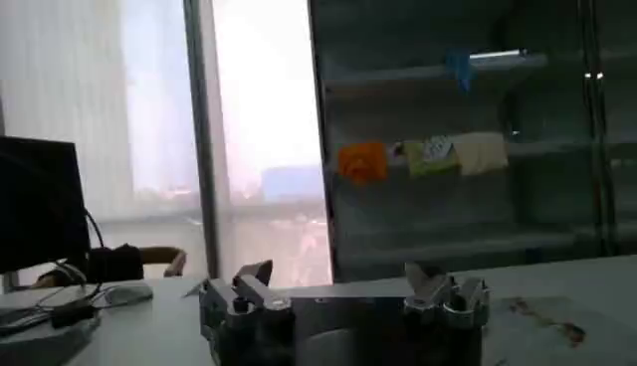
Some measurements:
1. Any idea how wide the cloth at <479, 146> is (metres)? Roughly is fine. Number only.
0.2
2. How far is the cloth at <479, 146> from me, looking through this camera (metres)? Roughly is fine. Number only.
1.2
